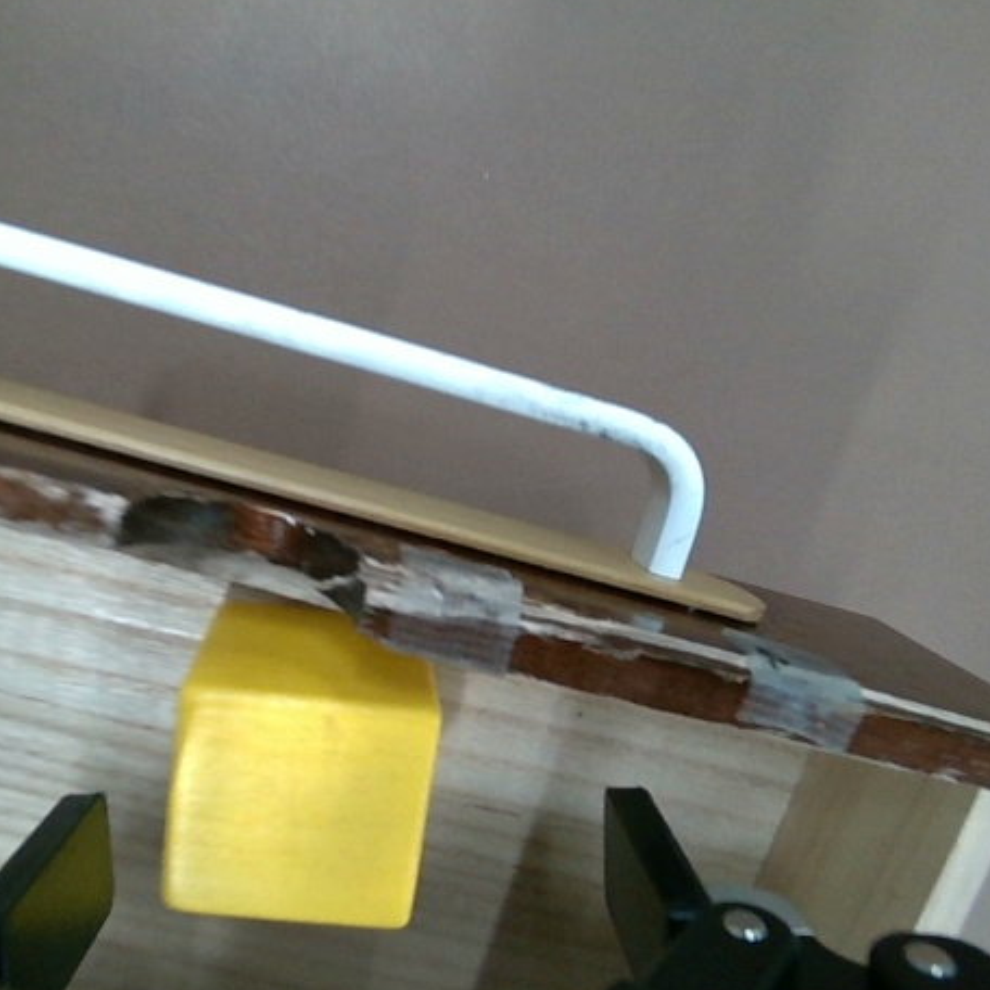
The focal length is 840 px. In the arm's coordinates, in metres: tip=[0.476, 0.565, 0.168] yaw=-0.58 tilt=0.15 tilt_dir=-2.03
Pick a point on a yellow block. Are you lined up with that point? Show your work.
Yellow block: pixel (302, 769)
Going straight down, the gripper lands at: (358, 804)
Gap right in the image ≈ -0.009 m
Gap up in the image ≈ 0.011 m
Image right, in the arm's axes = (cos(yaw), sin(yaw)) = (cos(-0.58), sin(-0.58)) = (0.836, -0.548)
Image up, in the arm's axes = (-sin(yaw), cos(yaw)) = (0.548, 0.836)
Move = gap right × image right + gap up × image up = -0.009 × (0.836, -0.548) + 0.011 × (0.548, 0.836) = (-0.001, 0.014) m
New position = tip + move = (0.476, 0.565) + (-0.001, 0.014) = (0.475, 0.579) m
Distance to move = √((-0.001)² + 0.014²) = 0.014 m
Lined up (within 0.02 m)? 0.014 < 0.02, so yes
